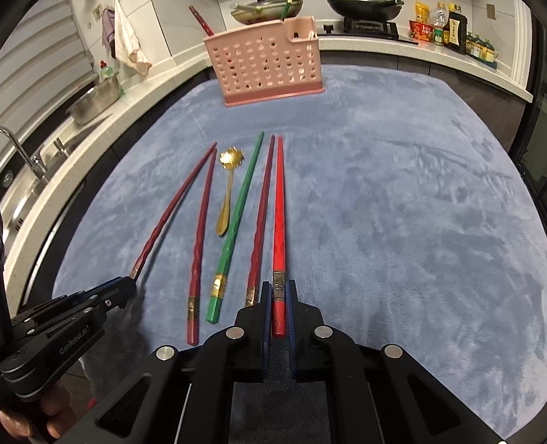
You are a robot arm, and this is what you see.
how far apart the surface at x=301, y=387 and the surface at x=225, y=222
I need it in metres.
0.154
how far apart the surface at x=309, y=147 and the surface at x=168, y=101
I need it in metres.
0.533
how far apart the surface at x=455, y=181 and the surface at x=388, y=188
I need it in metres.
0.089
When you look at this photo, can you tell me which of the two, the surface at x=168, y=101 or the surface at x=309, y=147, is positioned farther away from the camera that took it?
surface at x=168, y=101
Would the surface at x=455, y=181 be more than 0.08 meters from the camera in this shot?
yes
Out of the surface at x=309, y=158 and the surface at x=225, y=222, which one is the farther away?
surface at x=309, y=158
